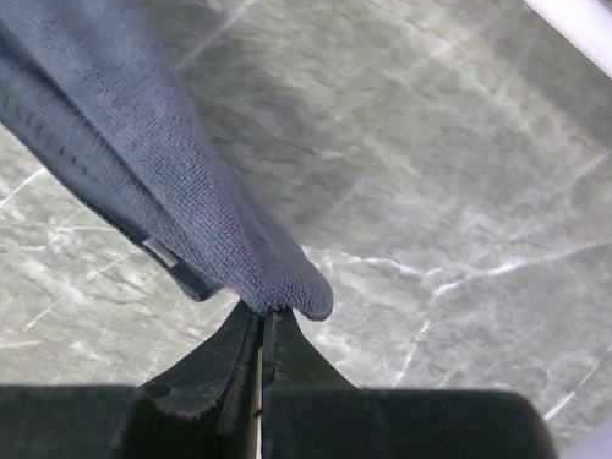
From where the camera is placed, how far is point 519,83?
28.0cm

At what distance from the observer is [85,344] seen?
0.35 metres

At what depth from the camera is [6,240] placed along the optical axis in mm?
317

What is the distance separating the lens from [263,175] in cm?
30.0

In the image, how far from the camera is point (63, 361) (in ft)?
1.17

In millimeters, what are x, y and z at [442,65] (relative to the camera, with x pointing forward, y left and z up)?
(276, -76, 92)

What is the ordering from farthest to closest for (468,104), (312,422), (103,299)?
(103,299), (468,104), (312,422)

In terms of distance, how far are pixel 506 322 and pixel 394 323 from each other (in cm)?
7.8

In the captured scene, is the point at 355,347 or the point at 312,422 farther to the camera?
the point at 355,347

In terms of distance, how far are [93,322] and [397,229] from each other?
22.6 cm

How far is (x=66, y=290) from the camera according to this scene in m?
0.33

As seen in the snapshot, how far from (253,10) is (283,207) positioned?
0.12 metres

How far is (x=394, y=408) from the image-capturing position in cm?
3.3

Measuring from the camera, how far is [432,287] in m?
0.33

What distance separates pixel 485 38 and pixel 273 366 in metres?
0.25

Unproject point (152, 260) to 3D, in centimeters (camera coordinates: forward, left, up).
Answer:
(32.2, 10.5, -2.1)

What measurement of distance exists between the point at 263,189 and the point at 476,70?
0.463 feet

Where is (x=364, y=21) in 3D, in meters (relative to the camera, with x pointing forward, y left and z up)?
(0.266, -0.032, 0.114)

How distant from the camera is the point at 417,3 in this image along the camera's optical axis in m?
0.26

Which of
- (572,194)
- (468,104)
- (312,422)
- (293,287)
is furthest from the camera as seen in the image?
(572,194)

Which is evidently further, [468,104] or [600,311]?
[600,311]

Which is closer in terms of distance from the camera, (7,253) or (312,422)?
(312,422)

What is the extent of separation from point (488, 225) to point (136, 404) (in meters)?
0.31
